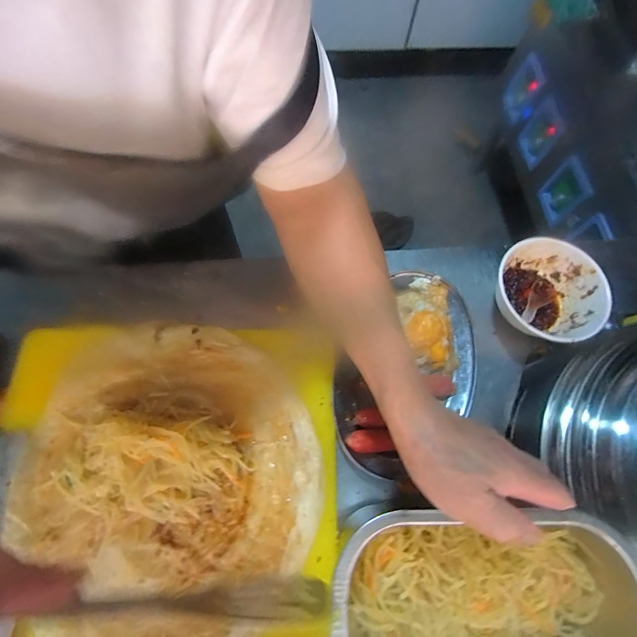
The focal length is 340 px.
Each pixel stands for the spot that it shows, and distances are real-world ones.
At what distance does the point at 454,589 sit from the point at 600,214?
2.993ft

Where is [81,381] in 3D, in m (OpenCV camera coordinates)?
(-0.262, 0.069, 0.375)

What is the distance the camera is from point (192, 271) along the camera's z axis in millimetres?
426

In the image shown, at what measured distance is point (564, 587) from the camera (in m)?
0.29

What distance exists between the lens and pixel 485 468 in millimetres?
236

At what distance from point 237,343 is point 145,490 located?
0.553ft

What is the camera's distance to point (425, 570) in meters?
0.30

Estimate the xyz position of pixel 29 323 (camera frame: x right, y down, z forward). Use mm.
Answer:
(-335, 6, 393)

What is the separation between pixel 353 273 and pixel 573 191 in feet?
2.94

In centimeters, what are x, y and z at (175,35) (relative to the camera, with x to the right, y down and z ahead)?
(-7.7, -15.3, 18.4)

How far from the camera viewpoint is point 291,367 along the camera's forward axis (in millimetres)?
388

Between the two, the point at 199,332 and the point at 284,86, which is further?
the point at 199,332

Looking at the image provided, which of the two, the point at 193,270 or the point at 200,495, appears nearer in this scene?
the point at 200,495

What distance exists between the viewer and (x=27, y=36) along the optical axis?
0.488ft

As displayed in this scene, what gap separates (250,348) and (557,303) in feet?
1.26

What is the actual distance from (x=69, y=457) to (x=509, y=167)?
1502mm

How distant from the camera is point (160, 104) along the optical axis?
209 mm

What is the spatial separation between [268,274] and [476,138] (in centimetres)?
138.9

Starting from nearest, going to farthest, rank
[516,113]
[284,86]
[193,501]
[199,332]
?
1. [284,86]
2. [193,501]
3. [199,332]
4. [516,113]

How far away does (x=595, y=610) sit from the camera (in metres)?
0.27

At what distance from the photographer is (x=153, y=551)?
0.32m

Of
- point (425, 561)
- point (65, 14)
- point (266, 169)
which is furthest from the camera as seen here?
point (425, 561)

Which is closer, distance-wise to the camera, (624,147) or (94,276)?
(94,276)
